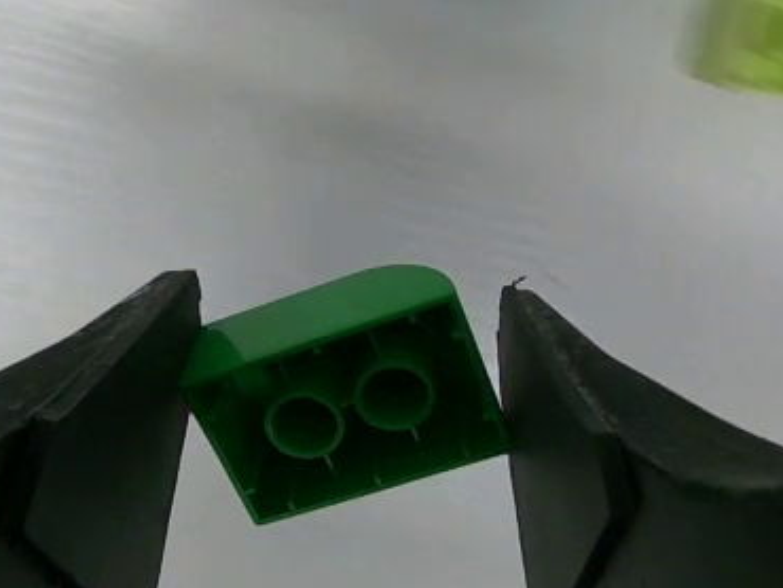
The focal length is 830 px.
Is the breadth of the dark green lego smaller than 0.1 m? Answer: Yes.
